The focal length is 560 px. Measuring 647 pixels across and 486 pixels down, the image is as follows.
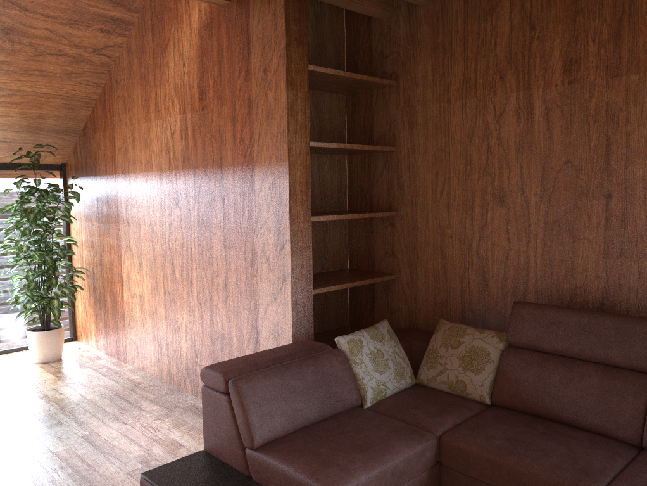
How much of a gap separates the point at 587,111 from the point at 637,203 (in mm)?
466

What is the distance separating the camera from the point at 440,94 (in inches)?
121

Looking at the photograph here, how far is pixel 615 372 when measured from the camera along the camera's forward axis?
224 cm

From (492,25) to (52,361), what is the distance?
3.92 m

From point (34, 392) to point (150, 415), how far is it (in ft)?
3.27

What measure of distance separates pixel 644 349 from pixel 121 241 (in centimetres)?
345

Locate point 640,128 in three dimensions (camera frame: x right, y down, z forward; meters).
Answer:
(1.34, -0.48, 2.36)

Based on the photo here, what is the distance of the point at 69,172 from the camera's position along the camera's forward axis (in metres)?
4.85

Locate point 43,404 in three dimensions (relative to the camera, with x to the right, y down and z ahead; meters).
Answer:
(-1.74, 1.00, 3.51)

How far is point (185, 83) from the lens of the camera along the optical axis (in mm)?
3378

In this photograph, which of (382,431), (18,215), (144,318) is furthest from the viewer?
(18,215)

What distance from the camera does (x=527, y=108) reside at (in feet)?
8.91

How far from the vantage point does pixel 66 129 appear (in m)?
4.49

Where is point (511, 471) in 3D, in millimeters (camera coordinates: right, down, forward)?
(685, 832, 2033)

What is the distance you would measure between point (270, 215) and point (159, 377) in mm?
1731

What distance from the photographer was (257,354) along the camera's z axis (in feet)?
8.32

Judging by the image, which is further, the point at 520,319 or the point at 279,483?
the point at 520,319

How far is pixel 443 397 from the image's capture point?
262cm

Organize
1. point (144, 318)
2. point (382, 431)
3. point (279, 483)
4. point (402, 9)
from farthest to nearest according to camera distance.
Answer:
1. point (144, 318)
2. point (402, 9)
3. point (382, 431)
4. point (279, 483)

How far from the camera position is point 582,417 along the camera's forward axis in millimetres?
2244

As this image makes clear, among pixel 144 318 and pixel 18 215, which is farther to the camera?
pixel 18 215

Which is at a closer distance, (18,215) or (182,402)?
(182,402)

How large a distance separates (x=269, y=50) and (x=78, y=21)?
159 cm
